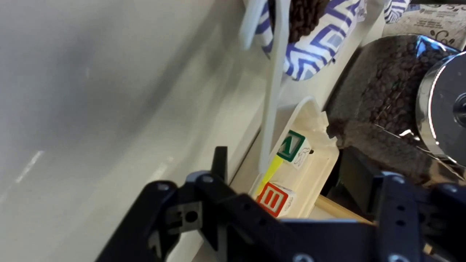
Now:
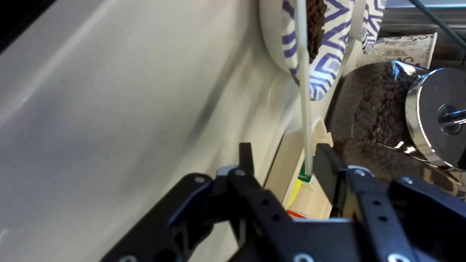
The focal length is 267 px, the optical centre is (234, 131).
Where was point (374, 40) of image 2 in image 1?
[404, 7]
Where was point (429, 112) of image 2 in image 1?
[443, 100]
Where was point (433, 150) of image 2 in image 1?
[437, 143]
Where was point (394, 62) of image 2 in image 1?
[419, 37]
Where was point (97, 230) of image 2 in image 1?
[29, 200]
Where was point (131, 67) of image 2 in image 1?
[56, 38]
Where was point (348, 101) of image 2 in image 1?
[358, 77]
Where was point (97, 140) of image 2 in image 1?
[18, 116]
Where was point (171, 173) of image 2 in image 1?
[120, 148]
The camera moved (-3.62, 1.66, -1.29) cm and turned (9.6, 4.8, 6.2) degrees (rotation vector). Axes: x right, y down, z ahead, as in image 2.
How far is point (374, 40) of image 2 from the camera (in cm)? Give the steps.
Same point in image 1: (404, 7)
Lens distortion: small
Corrected for the turn = (404, 7) rotated by (-9.6, -4.8, -6.2) degrees = (354, 48)
Shift in x = 354 - 374 = -20 px
Pixels from centre = 354 - 234 = 120 px
Depth = (focal length * move right - pixels from centre * move ahead) / shift = (267 * (-3.62) - 120 * (-1.29)) / (-20) = (-966.54 - (-154.8)) / (-20) = -811.74 / (-20) = 40.6 cm
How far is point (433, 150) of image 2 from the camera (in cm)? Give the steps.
Same point in image 1: (437, 143)
Lens distortion: small
Corrected for the turn = (437, 143) rotated by (-9.6, -4.8, -6.2) degrees = (409, 166)
Shift in x = 409 - 433 = -24 px
Pixels from centre = 409 - 234 = 175 px
Depth = (focal length * move right - pixels from centre * move ahead) / shift = (267 * (-3.62) - 175 * (-1.29)) / (-24) = (-966.54 - (-225.75)) / (-24) = -740.79 / (-24) = 30.9 cm
